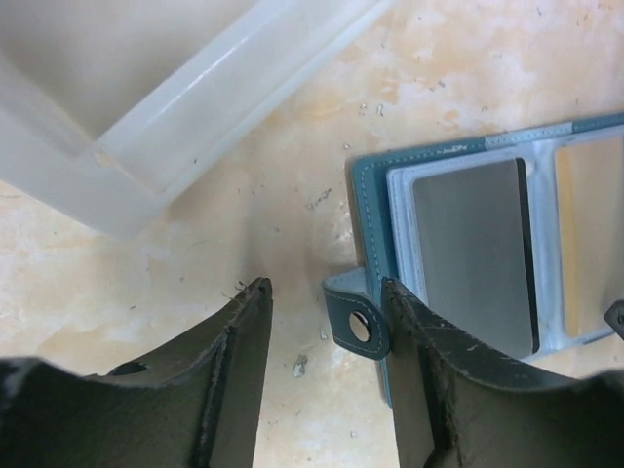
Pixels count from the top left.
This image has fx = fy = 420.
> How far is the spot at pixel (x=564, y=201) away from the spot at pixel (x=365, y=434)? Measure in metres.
0.128 m
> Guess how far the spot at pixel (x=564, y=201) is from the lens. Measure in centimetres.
17.4 cm
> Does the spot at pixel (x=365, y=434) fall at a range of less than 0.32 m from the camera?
yep
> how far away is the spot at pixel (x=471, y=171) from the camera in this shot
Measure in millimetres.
158 mm
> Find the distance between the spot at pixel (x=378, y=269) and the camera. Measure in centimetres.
15.6 cm
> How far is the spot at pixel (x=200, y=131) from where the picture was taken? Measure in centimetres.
10.6 cm
